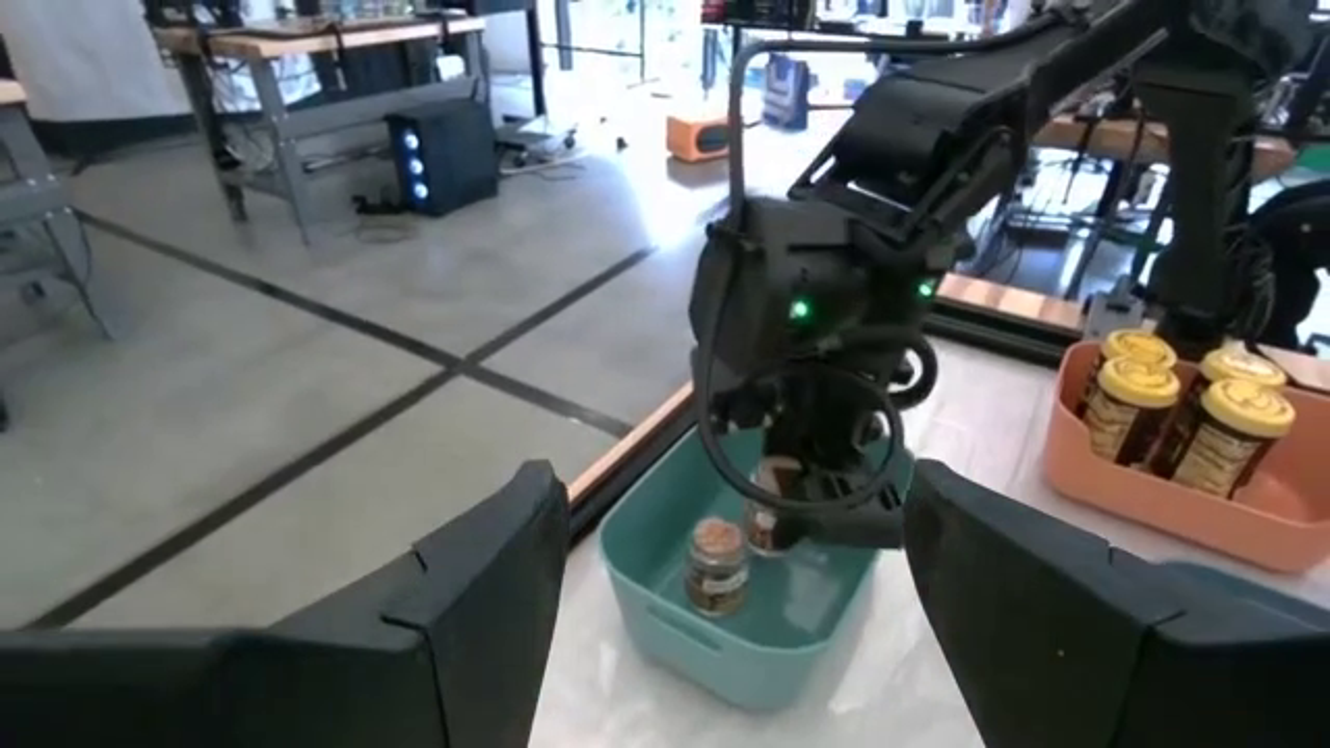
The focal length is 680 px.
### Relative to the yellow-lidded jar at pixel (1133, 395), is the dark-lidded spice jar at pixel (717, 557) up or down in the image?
down

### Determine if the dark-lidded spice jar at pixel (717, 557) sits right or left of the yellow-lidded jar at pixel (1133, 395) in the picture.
left

